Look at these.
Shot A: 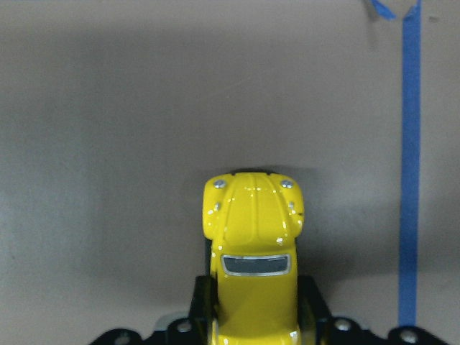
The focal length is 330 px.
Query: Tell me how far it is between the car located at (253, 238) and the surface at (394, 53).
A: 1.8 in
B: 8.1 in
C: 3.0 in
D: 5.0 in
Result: D
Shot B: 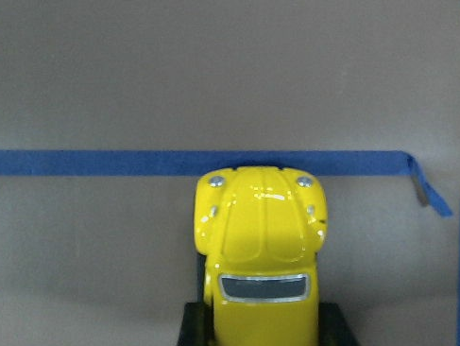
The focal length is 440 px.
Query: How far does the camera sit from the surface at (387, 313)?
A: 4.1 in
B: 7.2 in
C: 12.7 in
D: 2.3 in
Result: B
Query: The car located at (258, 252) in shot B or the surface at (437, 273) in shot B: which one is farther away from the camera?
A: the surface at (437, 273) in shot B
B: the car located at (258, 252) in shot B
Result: A
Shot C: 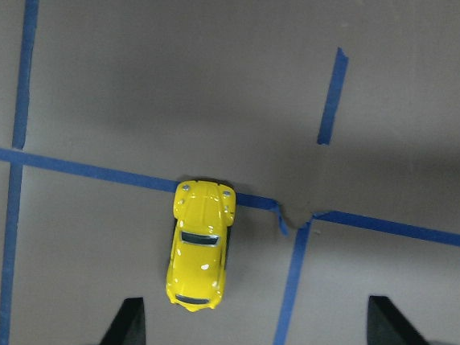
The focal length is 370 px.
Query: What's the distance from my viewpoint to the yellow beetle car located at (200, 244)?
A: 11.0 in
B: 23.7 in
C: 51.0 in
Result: A
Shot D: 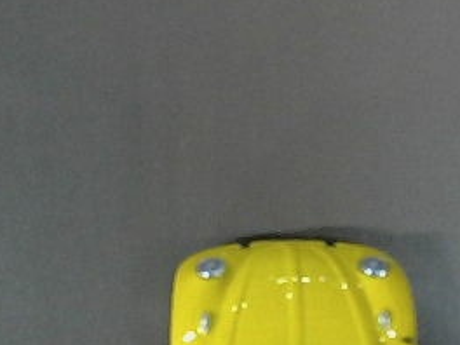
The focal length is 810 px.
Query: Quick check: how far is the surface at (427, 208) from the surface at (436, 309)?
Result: 0.9 in
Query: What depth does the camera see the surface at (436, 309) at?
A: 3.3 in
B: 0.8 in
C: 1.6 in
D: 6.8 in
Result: D
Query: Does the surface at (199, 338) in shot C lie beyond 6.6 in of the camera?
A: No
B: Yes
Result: B
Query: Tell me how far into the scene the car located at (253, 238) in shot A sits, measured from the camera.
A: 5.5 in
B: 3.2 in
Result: A
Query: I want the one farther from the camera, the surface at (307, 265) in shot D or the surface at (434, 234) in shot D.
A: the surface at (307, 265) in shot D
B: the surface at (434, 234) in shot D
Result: B
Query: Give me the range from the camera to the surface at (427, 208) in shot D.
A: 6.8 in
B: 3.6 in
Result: A
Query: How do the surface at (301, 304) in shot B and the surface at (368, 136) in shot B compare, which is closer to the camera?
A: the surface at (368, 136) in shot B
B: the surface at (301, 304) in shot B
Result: B
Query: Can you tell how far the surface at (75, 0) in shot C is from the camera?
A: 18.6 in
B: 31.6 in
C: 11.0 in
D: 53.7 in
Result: C
